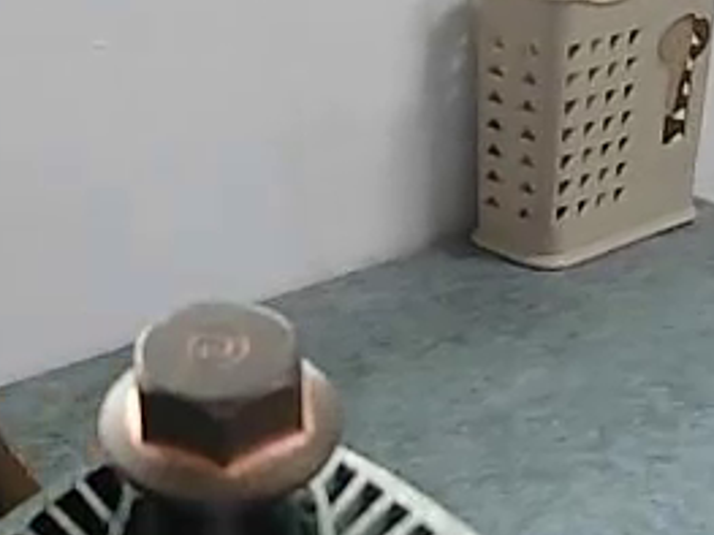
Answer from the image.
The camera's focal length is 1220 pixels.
The depth of the perforated beige holder seen at x=590, y=82 is 0.67 metres.
The Euclidean distance from the perforated beige holder seen at x=590, y=82 to the bolt seen at x=215, y=367 measures 0.60 metres.
